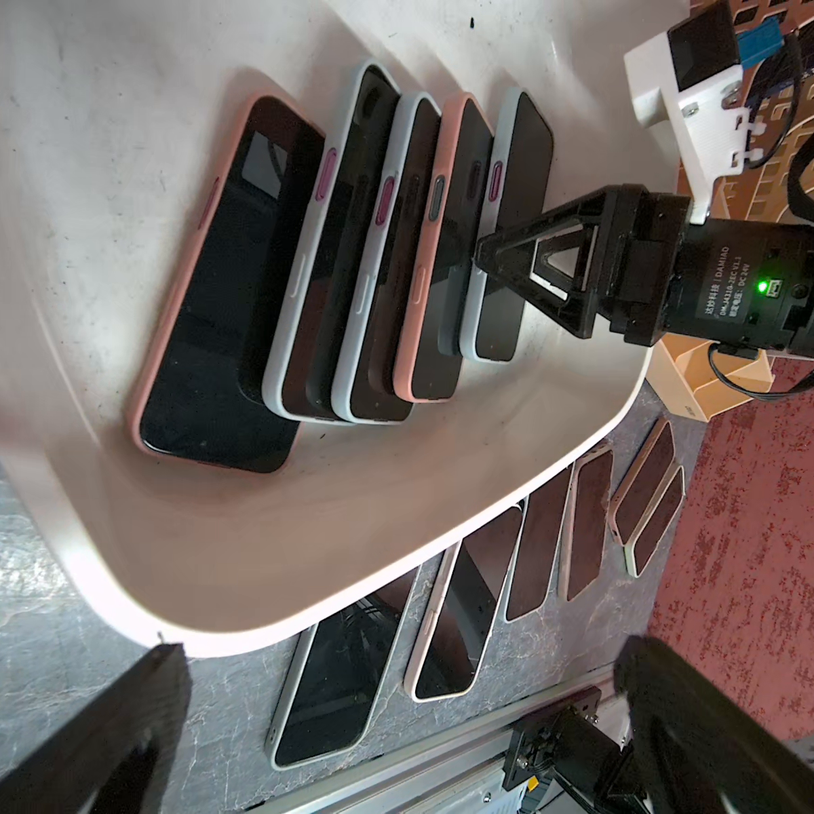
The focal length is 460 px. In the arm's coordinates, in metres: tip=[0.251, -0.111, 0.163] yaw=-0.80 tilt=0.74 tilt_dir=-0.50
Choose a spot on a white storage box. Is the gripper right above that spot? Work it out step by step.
White storage box: pixel (43, 120)
Going straight down, the gripper lands at: (194, 461)
Gap right in the image ≈ -0.031 m
Gap up in the image ≈ 0.120 m
Image right, in the arm's axes = (cos(yaw), sin(yaw)) = (cos(-0.80), sin(-0.80)) = (0.697, -0.717)
Image up, in the arm's axes = (-sin(yaw), cos(yaw)) = (0.717, 0.697)
Move = gap right × image right + gap up × image up = -0.031 × (0.697, -0.717) + 0.120 × (0.717, 0.697) = (0.064, 0.106) m
New position = tip + move = (0.251, -0.111) + (0.064, 0.106) = (0.315, -0.005) m
Distance to move = √(0.064² + 0.106²) = 0.124 m
Lined up (within 0.02 m)? 0.124 ≥ 0.02, so no
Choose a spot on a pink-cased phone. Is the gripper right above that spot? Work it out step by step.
Pink-cased phone: pixel (450, 125)
Going straight down, the gripper lands at: (194, 461)
Gap right in the image ≈ 0.139 m
Gap up in the image ≈ 0.142 m
Image right, in the arm's axes = (cos(yaw), sin(yaw)) = (cos(-0.80), sin(-0.80)) = (0.697, -0.717)
Image up, in the arm's axes = (-sin(yaw), cos(yaw)) = (0.717, 0.697)
Move = gap right × image right + gap up × image up = 0.139 × (0.697, -0.717) + 0.142 × (0.717, 0.697) = (0.199, -0.001) m
New position = tip + move = (0.251, -0.111) + (0.199, -0.001) = (0.450, -0.112) m
Distance to move = √(0.199² + (-0.001)²) = 0.199 m
Lined up (within 0.02 m)? 0.199 ≥ 0.02, so no
